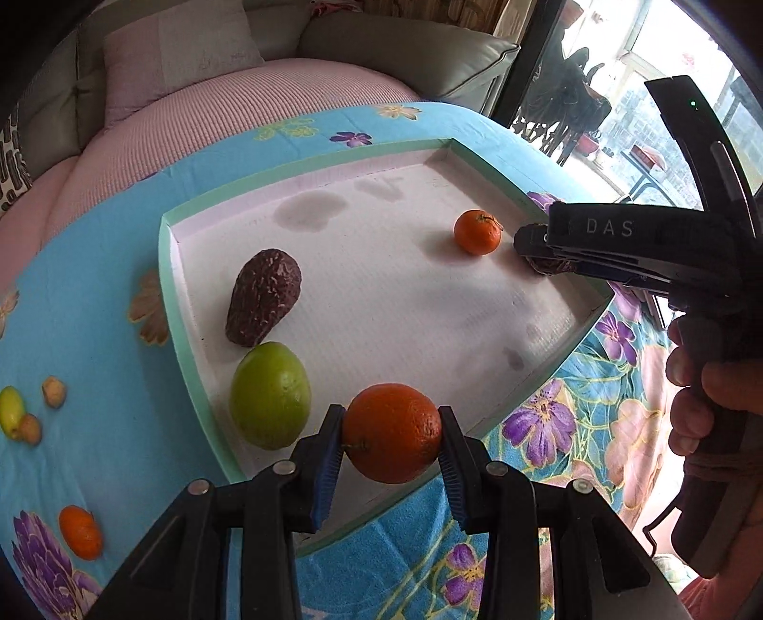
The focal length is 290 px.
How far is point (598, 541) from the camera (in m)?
0.047
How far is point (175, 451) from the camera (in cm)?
12.1
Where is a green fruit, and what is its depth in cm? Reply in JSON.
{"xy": [270, 396], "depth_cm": 11.3}
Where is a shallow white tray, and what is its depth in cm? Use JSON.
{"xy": [304, 188], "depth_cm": 22.1}
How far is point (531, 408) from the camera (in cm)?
16.9
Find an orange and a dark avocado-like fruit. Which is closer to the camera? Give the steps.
Orange: pixel (391, 433), depth ~ 9.6 cm
Dark avocado-like fruit: pixel (264, 296), depth ~ 14.1 cm
Depths: 9.6 < 14.1
Answer: orange
